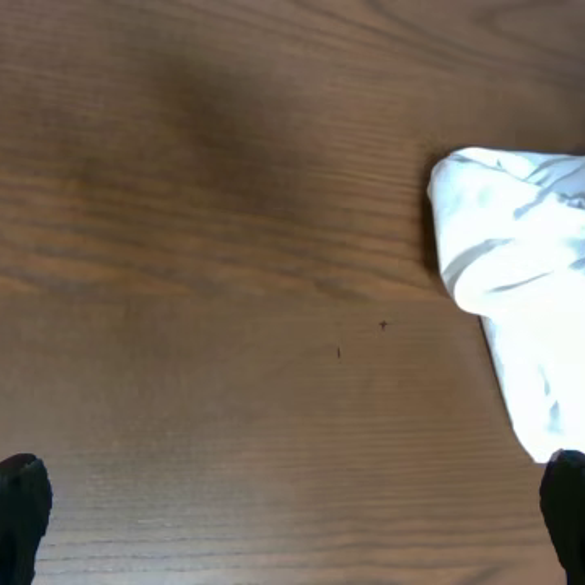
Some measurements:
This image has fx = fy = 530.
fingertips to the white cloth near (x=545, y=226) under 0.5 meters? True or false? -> True.
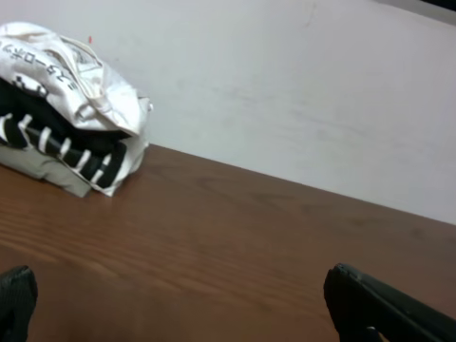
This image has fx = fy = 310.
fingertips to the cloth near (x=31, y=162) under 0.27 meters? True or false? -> False.
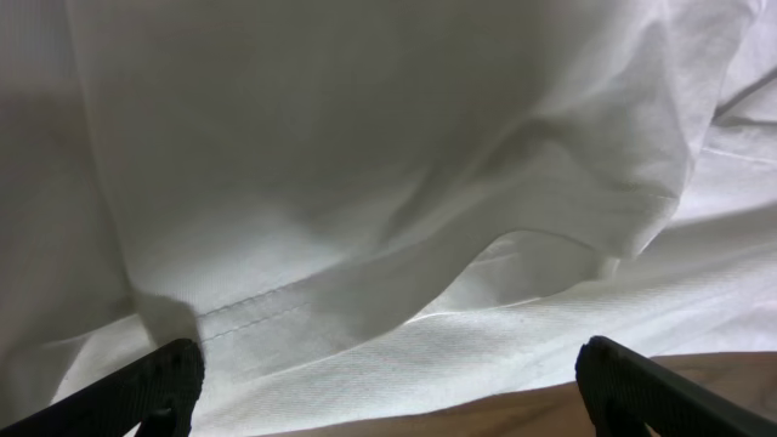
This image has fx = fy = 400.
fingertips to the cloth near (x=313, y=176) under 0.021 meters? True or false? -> False.
